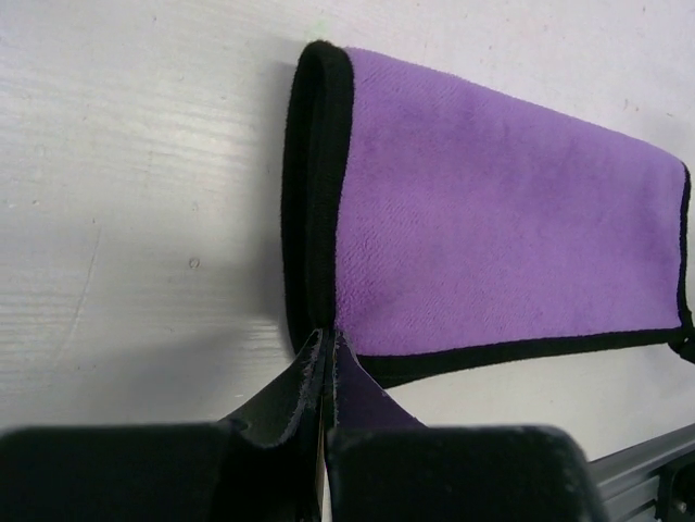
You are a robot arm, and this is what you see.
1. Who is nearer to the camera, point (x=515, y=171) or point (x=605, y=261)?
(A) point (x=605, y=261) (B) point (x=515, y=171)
B
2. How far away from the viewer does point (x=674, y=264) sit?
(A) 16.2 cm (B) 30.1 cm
B
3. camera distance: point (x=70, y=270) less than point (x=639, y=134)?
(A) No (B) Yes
B
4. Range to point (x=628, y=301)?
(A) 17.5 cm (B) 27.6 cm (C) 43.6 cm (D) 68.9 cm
B
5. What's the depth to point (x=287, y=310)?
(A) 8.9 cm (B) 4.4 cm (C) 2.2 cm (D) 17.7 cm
D
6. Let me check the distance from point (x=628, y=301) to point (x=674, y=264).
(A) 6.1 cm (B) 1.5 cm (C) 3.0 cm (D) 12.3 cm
A
